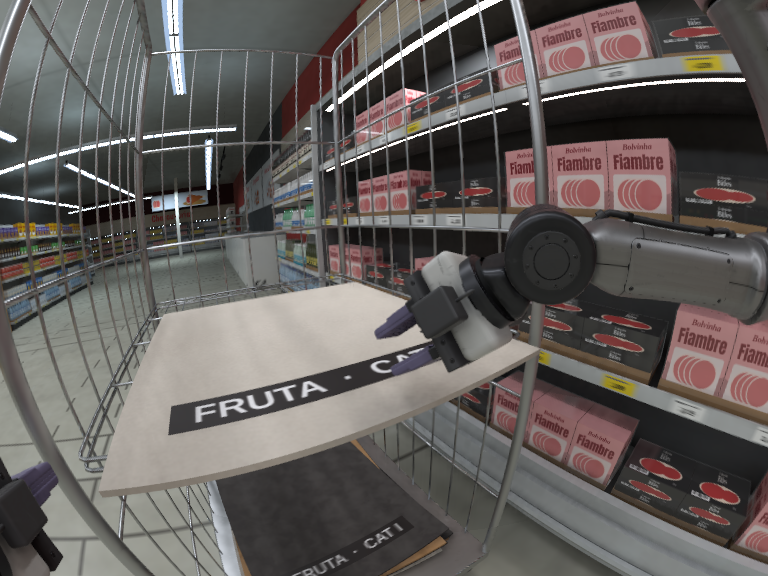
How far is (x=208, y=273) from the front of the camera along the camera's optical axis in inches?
272.95

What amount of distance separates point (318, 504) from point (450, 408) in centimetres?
57.0

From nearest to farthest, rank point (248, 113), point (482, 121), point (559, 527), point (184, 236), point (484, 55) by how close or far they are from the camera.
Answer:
point (559, 527), point (482, 121), point (484, 55), point (248, 113), point (184, 236)

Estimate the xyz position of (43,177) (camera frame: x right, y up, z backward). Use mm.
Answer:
(-10134, 3289, -4979)

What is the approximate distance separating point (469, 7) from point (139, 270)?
12203mm

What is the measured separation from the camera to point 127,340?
104.42 inches

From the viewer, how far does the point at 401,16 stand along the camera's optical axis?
1426 mm

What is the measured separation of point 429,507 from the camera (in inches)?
32.87

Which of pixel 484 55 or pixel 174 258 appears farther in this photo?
pixel 174 258

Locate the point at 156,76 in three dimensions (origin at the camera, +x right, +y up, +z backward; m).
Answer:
(-3.381, 3.143, -3.071)

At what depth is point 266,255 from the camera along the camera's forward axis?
15.581 feet

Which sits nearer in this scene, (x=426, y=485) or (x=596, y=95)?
(x=596, y=95)

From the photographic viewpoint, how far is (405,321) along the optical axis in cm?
30.4

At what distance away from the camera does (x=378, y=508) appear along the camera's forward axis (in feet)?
2.62

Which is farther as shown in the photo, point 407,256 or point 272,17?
point 272,17

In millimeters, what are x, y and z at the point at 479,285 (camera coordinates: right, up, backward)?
(74, 2, -238)

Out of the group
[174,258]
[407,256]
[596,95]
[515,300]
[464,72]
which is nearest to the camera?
[515,300]

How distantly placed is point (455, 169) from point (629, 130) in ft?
2.52

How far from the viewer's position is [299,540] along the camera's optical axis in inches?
26.24

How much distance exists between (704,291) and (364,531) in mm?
935

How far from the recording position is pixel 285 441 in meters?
0.25

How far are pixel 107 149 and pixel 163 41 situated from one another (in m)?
5.20

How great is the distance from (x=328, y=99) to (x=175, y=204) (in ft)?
43.04
